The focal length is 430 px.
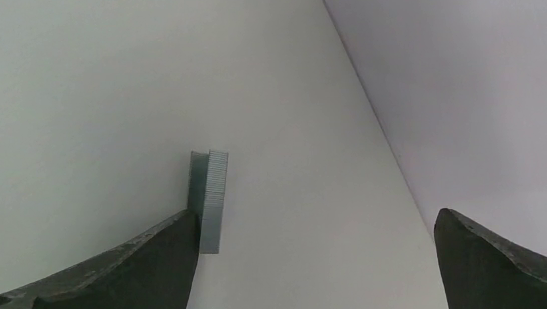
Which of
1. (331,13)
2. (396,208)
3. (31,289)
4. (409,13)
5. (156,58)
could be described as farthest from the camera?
(396,208)

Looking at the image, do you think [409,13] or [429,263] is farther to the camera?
[429,263]

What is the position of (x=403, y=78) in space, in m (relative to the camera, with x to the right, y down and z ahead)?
(0.062, -0.036, 0.202)

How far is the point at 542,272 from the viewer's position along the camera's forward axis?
0.083 meters

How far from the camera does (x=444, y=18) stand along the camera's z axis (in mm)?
171

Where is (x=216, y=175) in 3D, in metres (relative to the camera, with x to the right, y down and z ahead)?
(-0.019, 0.007, 0.153)

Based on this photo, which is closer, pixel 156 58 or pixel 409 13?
pixel 156 58

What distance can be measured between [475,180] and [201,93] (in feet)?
0.462

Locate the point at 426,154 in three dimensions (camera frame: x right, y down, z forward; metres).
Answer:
(0.081, 0.000, 0.220)

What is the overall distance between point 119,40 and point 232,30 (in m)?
0.046

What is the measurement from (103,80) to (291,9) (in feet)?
0.297

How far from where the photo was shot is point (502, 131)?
0.600 feet

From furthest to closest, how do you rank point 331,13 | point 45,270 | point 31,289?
point 331,13 → point 45,270 → point 31,289

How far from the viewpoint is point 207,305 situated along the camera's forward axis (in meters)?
0.161

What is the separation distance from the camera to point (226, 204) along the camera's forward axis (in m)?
0.169

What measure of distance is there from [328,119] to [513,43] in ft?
0.282

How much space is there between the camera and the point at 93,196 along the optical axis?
5.45 inches

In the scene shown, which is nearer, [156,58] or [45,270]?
[45,270]

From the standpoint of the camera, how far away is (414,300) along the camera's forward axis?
24.7 centimetres

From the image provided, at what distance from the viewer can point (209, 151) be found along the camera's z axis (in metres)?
0.154

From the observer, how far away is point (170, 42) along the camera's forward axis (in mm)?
157

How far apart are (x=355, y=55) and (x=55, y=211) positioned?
0.148 m

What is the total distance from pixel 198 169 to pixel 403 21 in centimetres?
10.7
